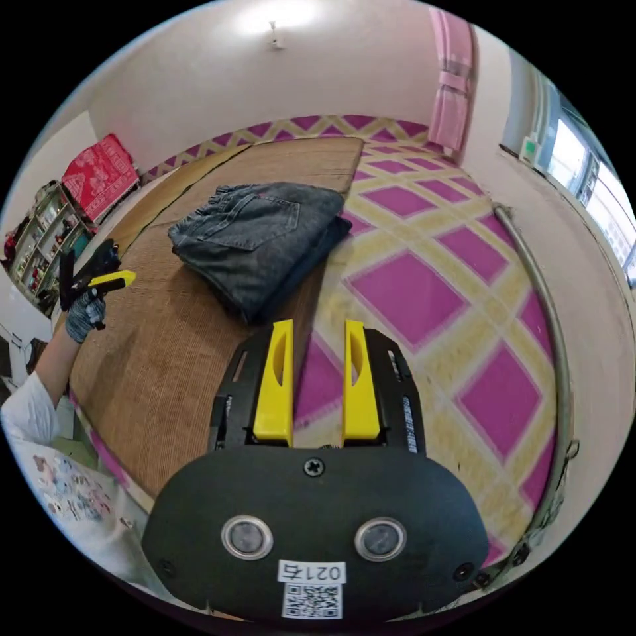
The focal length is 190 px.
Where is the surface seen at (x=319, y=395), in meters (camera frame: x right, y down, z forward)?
(-0.002, 0.103, 0.257)

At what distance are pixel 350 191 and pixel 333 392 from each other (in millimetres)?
594

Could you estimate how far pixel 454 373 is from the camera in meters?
0.25

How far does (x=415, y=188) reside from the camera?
52.7cm

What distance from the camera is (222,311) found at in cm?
32.5

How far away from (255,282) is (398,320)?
243mm

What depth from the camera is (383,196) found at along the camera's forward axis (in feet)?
1.62

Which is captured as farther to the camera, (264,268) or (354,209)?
(354,209)

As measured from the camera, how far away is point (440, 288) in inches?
12.78

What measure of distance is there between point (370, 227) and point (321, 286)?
0.720ft

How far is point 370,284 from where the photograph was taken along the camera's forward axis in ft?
1.11

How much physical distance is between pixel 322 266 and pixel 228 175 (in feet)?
2.93

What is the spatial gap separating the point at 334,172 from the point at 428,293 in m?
0.63

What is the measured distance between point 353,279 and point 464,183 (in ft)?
2.99

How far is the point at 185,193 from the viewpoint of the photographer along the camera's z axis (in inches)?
28.21

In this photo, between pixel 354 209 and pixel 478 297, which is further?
pixel 354 209

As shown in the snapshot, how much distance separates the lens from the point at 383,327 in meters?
0.30

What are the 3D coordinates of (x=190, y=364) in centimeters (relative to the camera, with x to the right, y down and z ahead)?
(-23.0, 7.2, 27.9)

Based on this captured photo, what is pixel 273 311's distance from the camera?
0.29 meters

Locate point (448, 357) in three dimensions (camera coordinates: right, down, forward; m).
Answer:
(0.211, 0.056, 0.265)

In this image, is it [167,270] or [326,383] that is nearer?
[326,383]
